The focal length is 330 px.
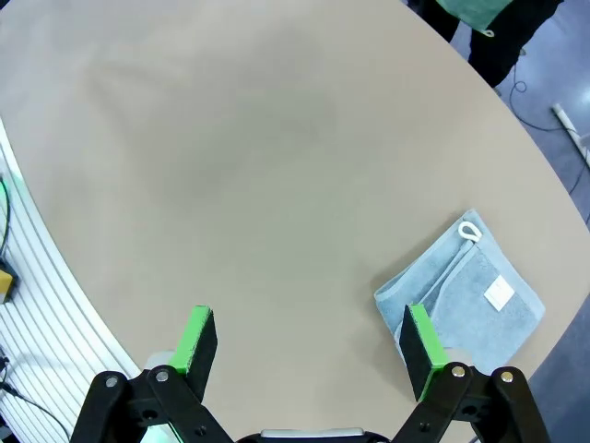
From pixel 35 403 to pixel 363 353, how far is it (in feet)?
2.178

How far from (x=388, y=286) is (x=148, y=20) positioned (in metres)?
0.494

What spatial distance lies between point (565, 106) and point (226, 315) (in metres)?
1.958

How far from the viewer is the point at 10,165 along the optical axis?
0.511m

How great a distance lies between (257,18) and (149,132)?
21.4cm

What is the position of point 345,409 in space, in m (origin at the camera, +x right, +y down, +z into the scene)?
(0.057, 0.218, 0.355)

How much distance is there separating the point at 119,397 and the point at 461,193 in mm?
407

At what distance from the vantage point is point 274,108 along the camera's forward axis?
15.24 inches

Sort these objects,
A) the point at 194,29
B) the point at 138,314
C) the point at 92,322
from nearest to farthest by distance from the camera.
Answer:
the point at 138,314
the point at 194,29
the point at 92,322

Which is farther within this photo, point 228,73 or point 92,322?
point 92,322

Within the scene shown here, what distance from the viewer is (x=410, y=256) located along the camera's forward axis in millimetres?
374

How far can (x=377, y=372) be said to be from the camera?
36.0 centimetres

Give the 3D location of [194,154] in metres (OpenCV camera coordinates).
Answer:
(-0.121, -0.084, 0.380)

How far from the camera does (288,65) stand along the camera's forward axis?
0.394 m

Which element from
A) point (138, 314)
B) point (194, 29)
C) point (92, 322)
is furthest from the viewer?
point (92, 322)

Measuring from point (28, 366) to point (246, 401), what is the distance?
504 millimetres

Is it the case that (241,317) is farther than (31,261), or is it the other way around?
(31,261)

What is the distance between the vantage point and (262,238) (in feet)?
1.221

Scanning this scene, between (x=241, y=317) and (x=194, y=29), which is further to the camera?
(x=194, y=29)

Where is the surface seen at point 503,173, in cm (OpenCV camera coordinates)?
(27.7, -7.1, 38.7)

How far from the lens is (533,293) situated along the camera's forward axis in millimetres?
346

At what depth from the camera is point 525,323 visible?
0.343 m

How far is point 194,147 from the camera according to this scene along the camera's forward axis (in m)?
0.381
